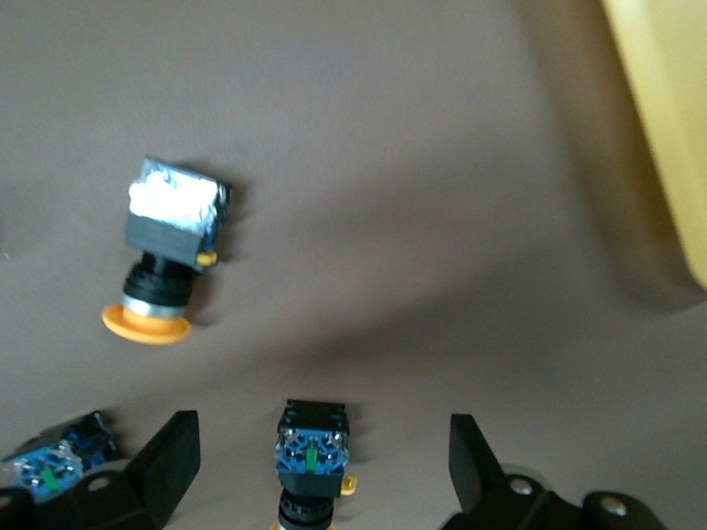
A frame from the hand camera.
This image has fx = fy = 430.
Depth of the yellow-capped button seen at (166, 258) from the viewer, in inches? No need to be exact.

7 inches.

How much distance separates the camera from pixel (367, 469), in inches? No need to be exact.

10 inches.

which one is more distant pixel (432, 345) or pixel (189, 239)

Pixel (432, 345).

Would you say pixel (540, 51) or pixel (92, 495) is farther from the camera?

Pixel (540, 51).

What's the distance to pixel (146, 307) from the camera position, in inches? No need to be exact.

8 inches.

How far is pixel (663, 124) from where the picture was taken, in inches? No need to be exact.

7 inches.

